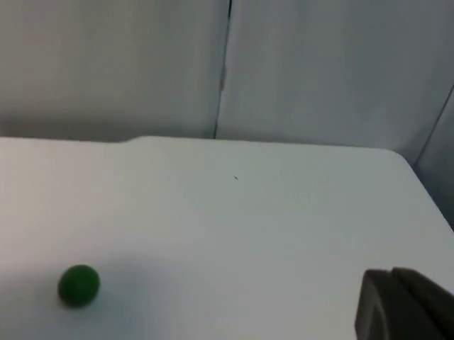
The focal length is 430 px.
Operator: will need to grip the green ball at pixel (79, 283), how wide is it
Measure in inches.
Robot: Somewhere near 1.7 inches.
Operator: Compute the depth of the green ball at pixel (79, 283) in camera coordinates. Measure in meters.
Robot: That's 0.460 meters.
